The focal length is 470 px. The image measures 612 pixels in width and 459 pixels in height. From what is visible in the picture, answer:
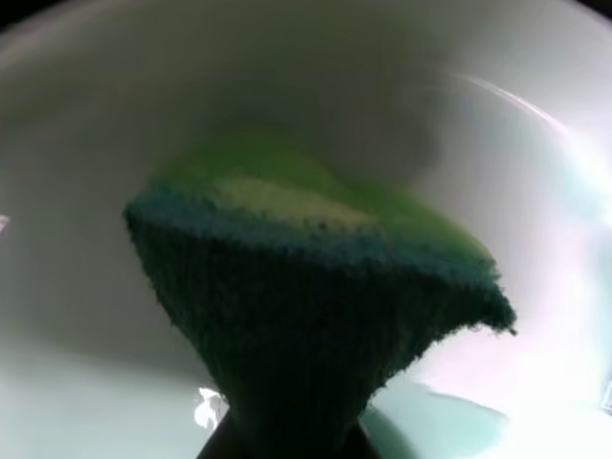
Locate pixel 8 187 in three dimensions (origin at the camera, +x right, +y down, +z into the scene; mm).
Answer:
(-55, -8, 85)

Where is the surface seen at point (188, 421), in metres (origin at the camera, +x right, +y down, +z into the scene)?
(-0.026, 0.042, 0.102)

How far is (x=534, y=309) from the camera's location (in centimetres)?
10.6

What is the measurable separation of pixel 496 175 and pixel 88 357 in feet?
0.304

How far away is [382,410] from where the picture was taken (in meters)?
0.109

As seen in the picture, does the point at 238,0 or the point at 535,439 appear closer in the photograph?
the point at 238,0

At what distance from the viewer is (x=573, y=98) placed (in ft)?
0.314

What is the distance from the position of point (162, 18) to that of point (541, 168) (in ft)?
0.259

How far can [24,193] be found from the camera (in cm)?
8.6

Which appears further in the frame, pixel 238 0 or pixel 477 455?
pixel 477 455

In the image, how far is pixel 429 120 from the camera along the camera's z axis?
94mm

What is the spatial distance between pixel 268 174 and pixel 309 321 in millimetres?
27

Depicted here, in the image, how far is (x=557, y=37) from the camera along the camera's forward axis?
91mm

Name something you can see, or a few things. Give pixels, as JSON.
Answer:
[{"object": "sponge", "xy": [300, 300]}]

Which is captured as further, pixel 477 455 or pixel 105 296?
pixel 477 455

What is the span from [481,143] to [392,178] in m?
0.019

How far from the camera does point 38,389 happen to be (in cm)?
9.5

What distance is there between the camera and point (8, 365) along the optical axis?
3.64 inches
